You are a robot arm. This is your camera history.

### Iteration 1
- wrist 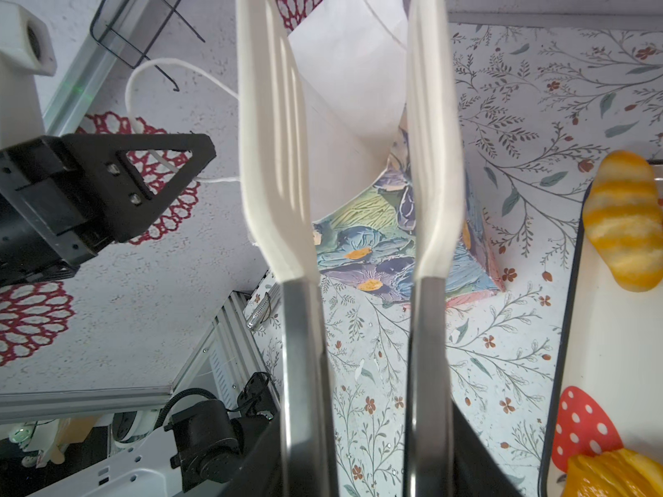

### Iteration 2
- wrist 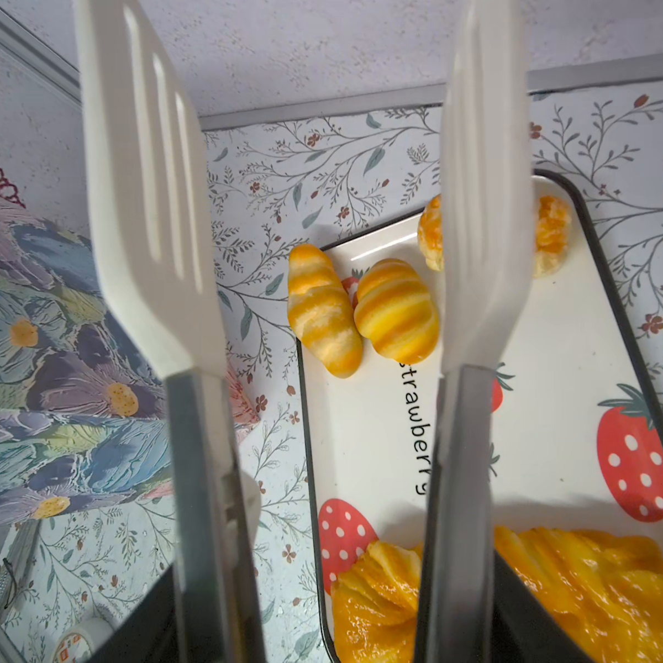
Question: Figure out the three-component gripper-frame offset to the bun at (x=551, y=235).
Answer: 154 mm right; 20 mm up; 199 mm forward

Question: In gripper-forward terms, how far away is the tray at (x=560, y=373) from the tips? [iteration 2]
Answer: 169 mm

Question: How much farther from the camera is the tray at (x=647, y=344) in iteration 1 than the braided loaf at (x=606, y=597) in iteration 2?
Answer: 43 mm

